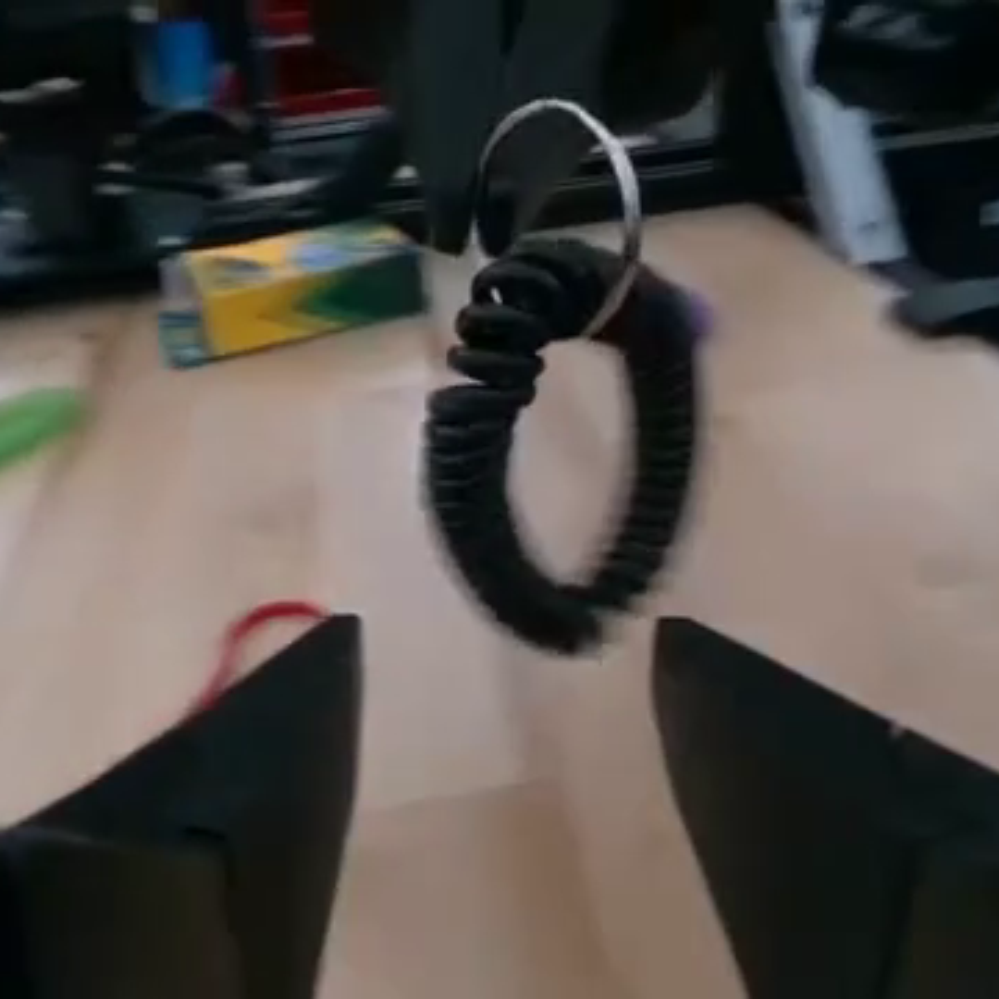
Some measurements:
Query: In a selfie-style mirrored version of this photo, is the yellow-and-green crayon box located at (298, 287) on the right side?
1) yes
2) no
Result: 1
Query: Does moving the yellow-and-green crayon box located at (298, 287) to the image centre require increasing its x-coordinate?
1) yes
2) no
Result: 1
